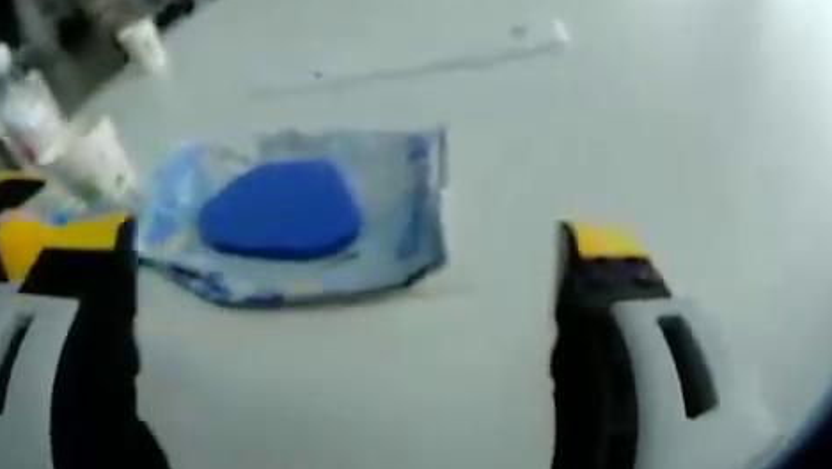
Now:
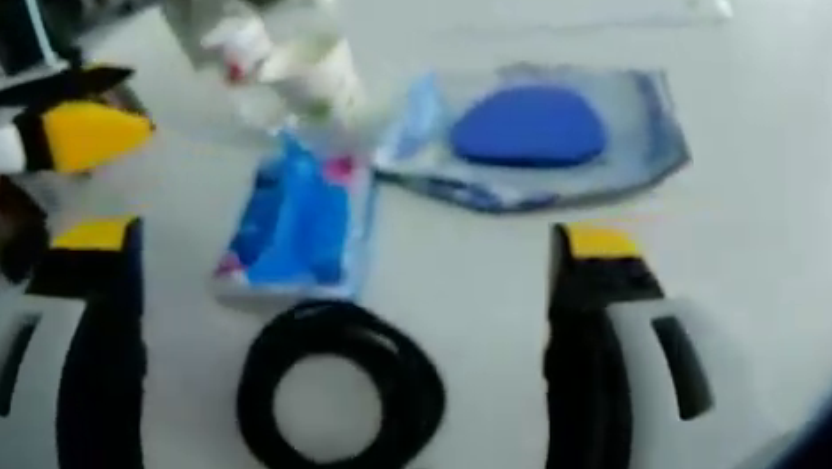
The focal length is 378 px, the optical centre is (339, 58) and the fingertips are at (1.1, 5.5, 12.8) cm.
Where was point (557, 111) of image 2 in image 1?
[307, 190]
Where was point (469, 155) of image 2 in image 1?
[212, 242]
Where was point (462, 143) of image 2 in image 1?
[207, 228]
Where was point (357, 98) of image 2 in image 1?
[127, 178]
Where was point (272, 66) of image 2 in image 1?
[52, 148]
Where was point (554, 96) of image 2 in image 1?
[307, 173]
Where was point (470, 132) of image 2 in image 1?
[216, 216]
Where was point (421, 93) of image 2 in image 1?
[178, 171]
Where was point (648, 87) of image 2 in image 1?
[420, 155]
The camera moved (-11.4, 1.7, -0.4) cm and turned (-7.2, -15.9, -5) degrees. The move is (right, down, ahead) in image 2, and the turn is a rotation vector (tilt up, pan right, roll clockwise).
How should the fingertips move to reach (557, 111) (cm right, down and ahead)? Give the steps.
Match in image 1: (307, 190)
Lens distortion: too large to triangulate
Depth ~ 22.9 cm
Right of the camera ~ 15.1 cm
Down from the camera ~ 3.6 cm
From the fingertips = (right, down, depth) - fingertips = (15.1, 3.6, 22.9) - (1.1, 5.5, 12.8) = (14.0, -1.9, 10.1) cm
Between the fingers? no
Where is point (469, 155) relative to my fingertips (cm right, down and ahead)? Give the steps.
Match in image 1: (212, 242)
Lens distortion: too large to triangulate
Depth ~ 23.6 cm
Right of the camera ~ 8.7 cm
Down from the camera ~ 6.4 cm
From the fingertips = (right, down, depth) - fingertips = (8.7, 6.4, 23.6) - (1.1, 5.5, 12.8) = (7.6, 0.9, 10.8) cm
Between the fingers? no
